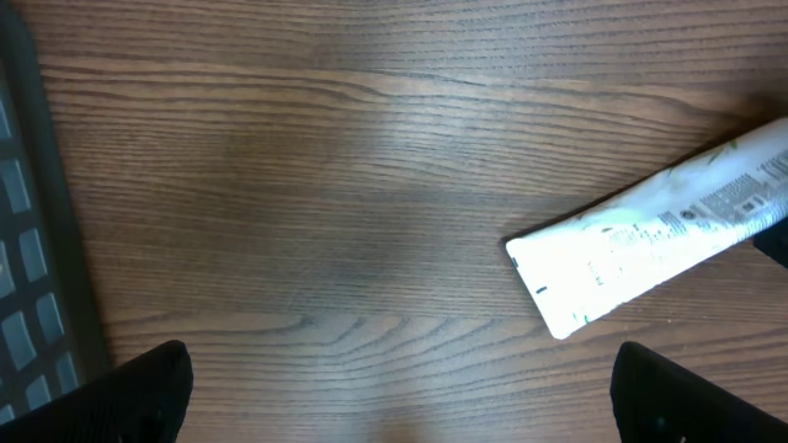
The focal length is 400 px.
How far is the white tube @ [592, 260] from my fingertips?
~21.9 cm
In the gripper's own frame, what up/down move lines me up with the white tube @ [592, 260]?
down by 6.9 cm
